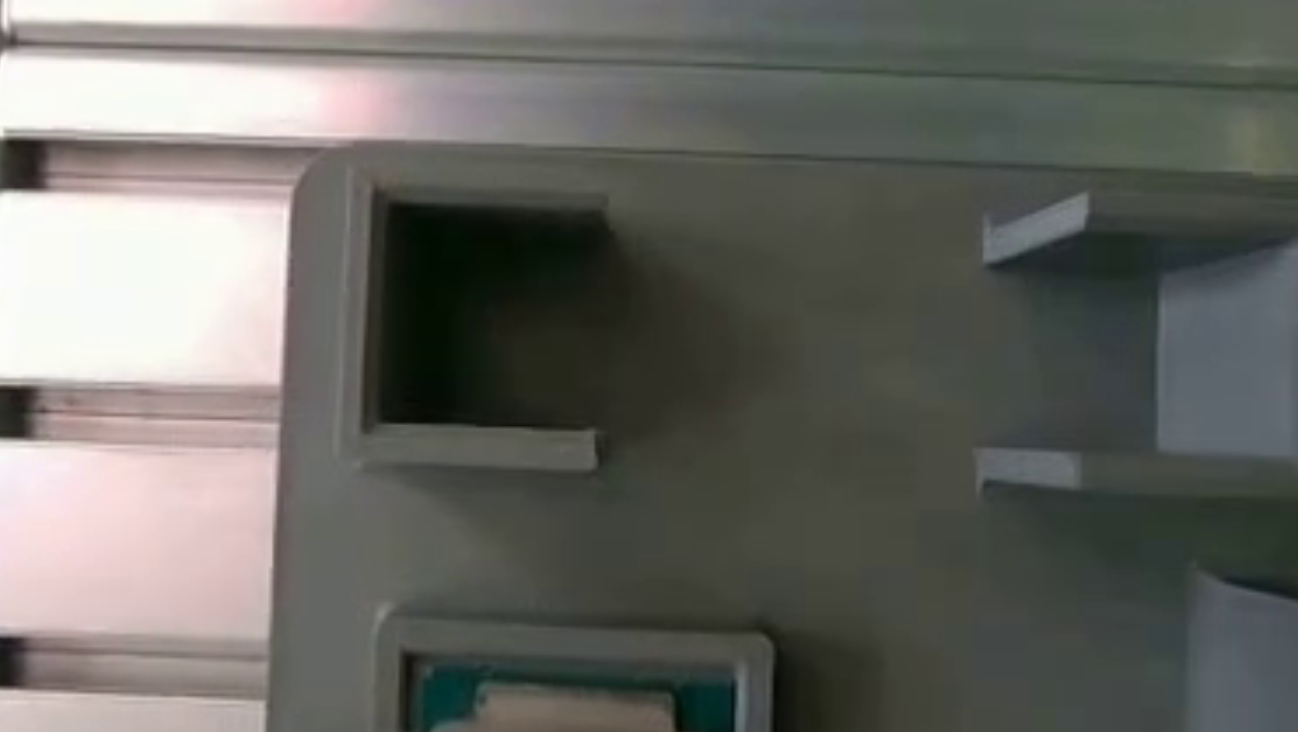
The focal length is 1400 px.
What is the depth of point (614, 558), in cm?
21.3
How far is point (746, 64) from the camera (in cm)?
22.4
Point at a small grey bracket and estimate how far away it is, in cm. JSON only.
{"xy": [1205, 299], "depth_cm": 20.0}
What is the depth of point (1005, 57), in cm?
22.3
